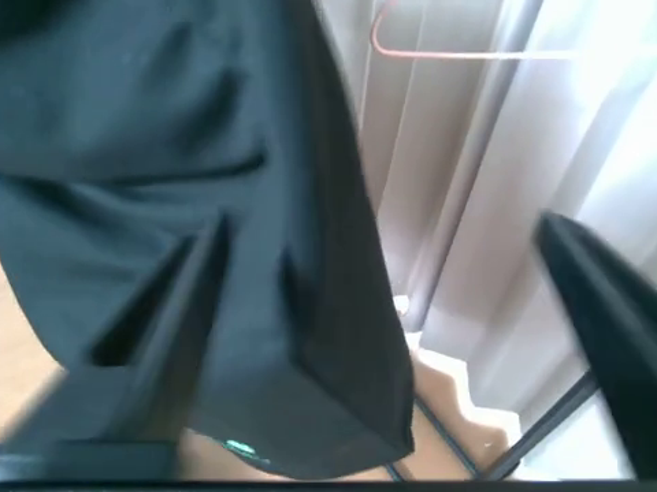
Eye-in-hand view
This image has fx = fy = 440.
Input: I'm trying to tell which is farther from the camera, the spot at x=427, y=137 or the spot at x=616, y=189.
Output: The spot at x=427, y=137
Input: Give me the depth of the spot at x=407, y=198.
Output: 41.5 inches
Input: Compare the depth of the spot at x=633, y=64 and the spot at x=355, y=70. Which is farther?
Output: The spot at x=355, y=70
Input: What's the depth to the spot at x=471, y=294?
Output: 38.7 inches
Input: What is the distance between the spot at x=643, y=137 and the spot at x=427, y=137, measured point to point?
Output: 17.6 inches
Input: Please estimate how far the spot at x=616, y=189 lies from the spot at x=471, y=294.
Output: 17.7 inches
